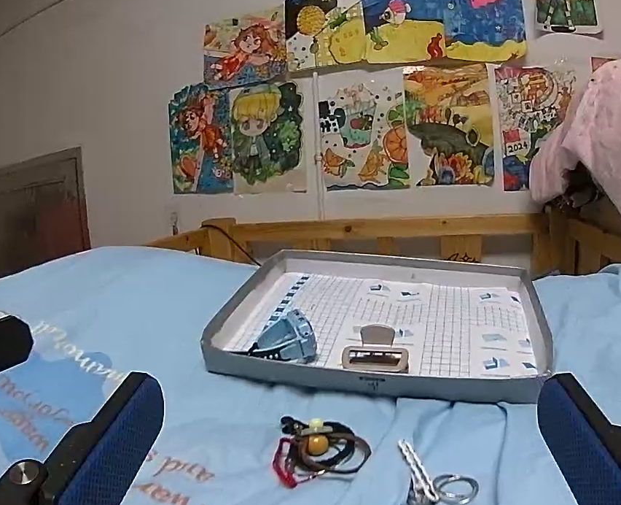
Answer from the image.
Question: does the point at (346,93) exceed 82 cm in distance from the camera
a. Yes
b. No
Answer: a. Yes

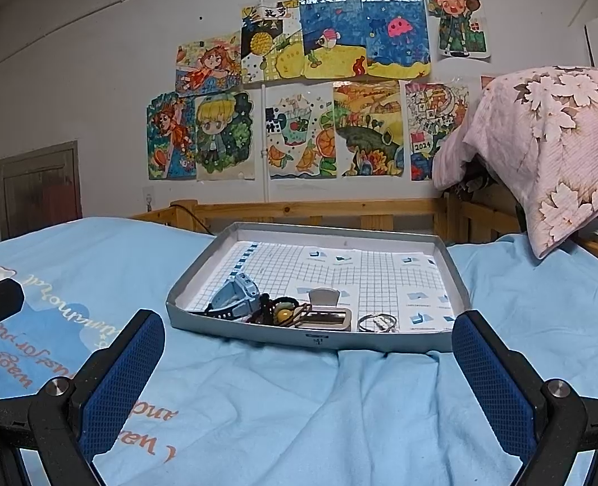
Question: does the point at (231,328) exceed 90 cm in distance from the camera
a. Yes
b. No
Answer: b. No

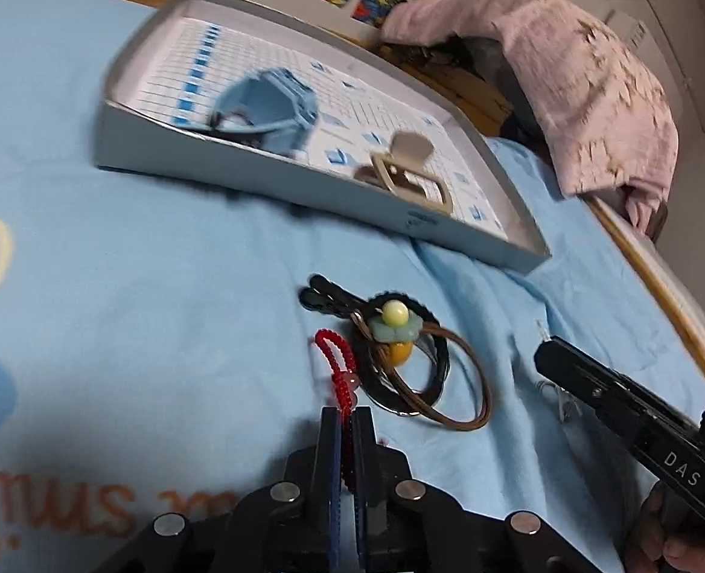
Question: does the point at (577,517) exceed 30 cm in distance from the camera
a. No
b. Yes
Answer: a. No

